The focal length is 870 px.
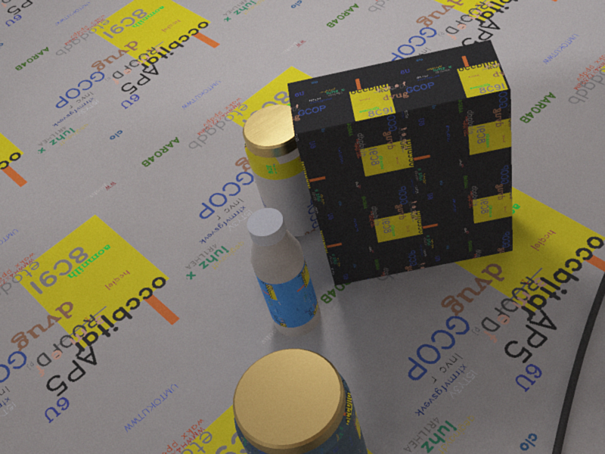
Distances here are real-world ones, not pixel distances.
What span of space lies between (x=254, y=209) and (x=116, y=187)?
0.170 m

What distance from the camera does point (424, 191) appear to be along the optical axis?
734 millimetres

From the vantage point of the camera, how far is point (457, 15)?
3.435 ft

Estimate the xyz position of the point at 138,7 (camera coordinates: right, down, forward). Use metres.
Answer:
(-0.225, -0.300, 1.190)

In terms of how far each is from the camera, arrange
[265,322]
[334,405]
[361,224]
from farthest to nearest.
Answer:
[265,322] → [361,224] → [334,405]

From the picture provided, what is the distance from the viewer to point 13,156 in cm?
103.4

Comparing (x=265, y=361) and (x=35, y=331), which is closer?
(x=265, y=361)

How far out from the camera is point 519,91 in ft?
3.090

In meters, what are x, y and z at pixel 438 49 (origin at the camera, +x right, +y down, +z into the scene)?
(0.158, -0.207, 1.013)

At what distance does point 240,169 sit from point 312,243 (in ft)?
0.462

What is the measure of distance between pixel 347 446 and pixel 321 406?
4.3cm

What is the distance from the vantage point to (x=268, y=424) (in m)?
0.604

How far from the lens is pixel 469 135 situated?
69.0 cm

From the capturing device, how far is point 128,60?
1115 mm

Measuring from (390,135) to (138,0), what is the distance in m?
0.645

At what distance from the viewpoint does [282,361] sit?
2.083 feet

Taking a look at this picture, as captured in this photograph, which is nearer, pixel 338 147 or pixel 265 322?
pixel 338 147

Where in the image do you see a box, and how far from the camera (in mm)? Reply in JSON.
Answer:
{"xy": [408, 161], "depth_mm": 706}
